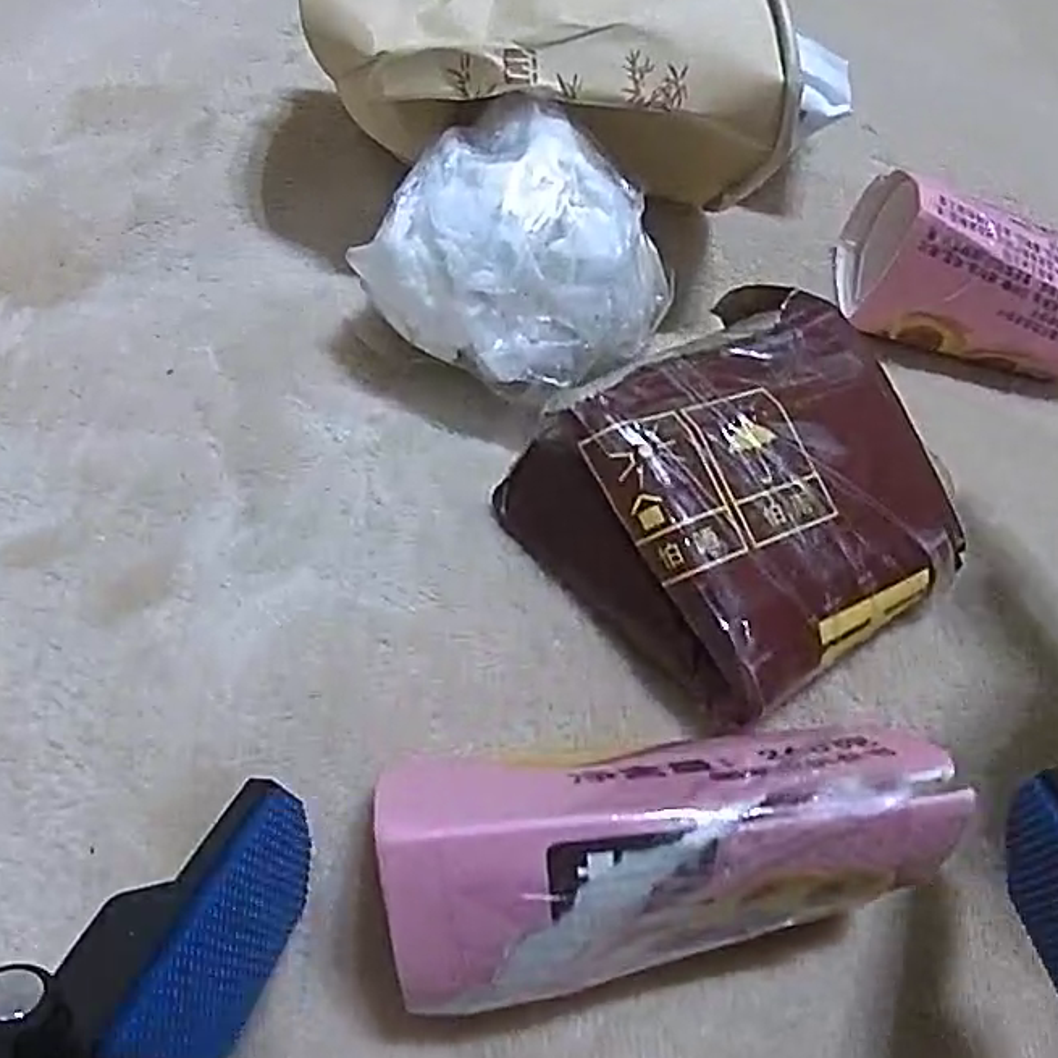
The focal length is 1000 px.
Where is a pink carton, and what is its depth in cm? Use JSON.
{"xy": [640, 892], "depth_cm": 9.0}
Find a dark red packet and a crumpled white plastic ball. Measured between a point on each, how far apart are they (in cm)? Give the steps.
Dark red packet: pixel (740, 504), depth ≈ 13.5 cm
Crumpled white plastic ball: pixel (522, 260), depth ≈ 14.6 cm
Gap across the image ≈ 4.9 cm
Depth gap = 14.6 - 13.5 = 1.1 cm
Straight-line distance = √(gap across the image² + depth gap²) = √(4.9² + 1.1²) = 5.0 cm
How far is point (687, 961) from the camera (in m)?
0.12
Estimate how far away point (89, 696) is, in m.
0.11
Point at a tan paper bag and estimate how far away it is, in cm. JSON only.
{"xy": [543, 16], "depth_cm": 15.4}
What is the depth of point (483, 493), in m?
0.15
